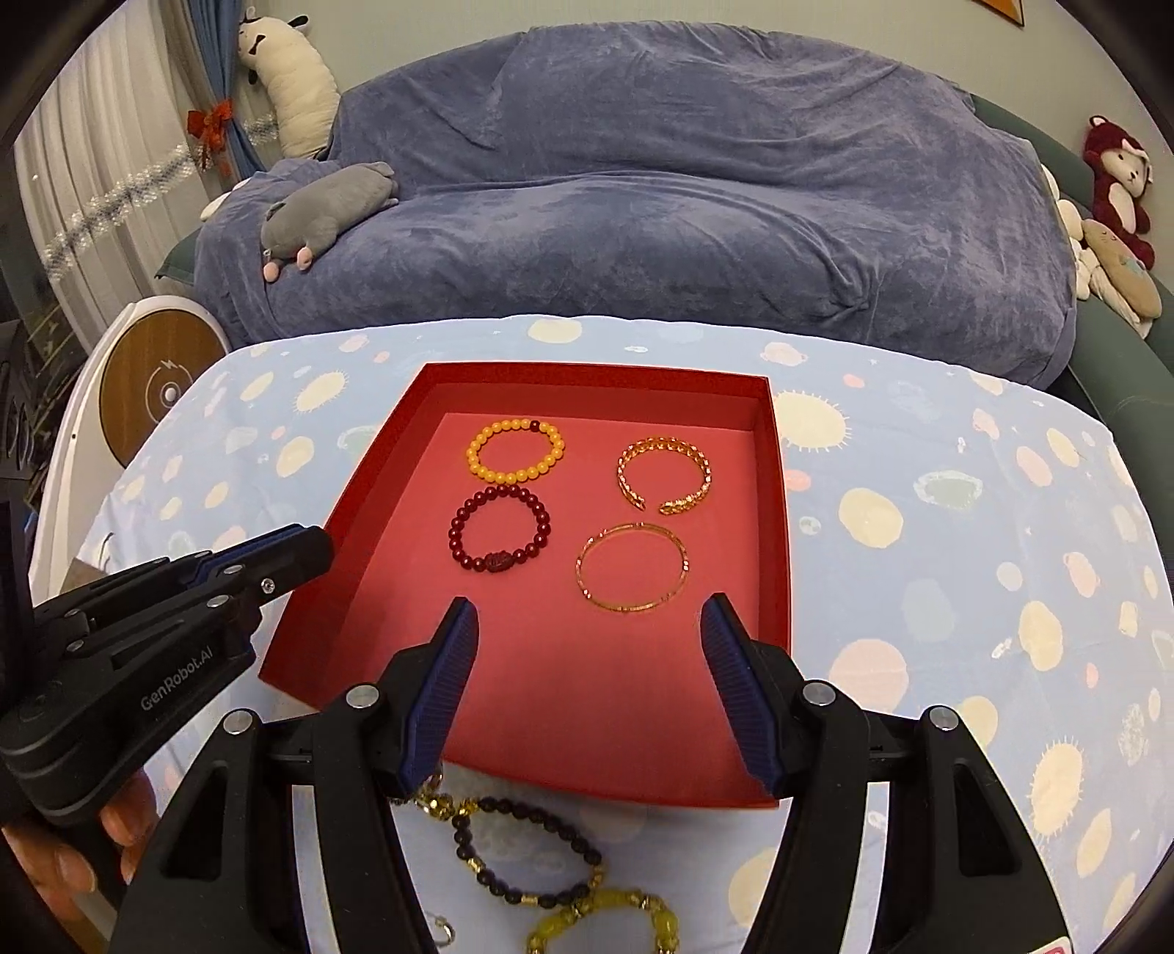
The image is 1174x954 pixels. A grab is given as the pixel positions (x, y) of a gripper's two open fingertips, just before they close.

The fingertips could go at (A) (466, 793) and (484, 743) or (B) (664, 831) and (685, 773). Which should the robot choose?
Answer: B

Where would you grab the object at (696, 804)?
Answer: [[591, 820], [601, 766]]

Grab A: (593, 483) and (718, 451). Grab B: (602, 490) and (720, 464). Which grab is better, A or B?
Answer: B

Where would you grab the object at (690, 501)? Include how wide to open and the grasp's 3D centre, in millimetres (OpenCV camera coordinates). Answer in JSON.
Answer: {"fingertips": [[597, 472], [725, 478]], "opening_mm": 81, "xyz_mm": [45, -12, 282]}

